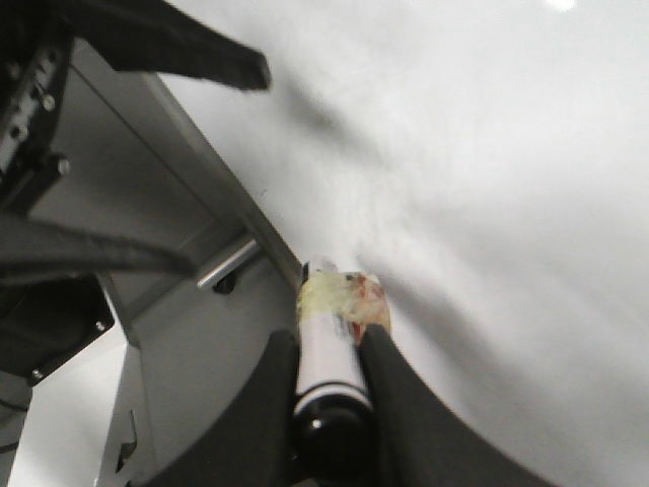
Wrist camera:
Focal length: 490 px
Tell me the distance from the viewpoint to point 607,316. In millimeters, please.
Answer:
167mm
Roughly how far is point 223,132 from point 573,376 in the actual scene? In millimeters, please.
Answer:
296mm
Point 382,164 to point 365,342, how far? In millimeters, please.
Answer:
151mm
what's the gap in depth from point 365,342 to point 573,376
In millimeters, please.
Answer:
75mm
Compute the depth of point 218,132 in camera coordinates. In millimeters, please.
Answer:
392mm
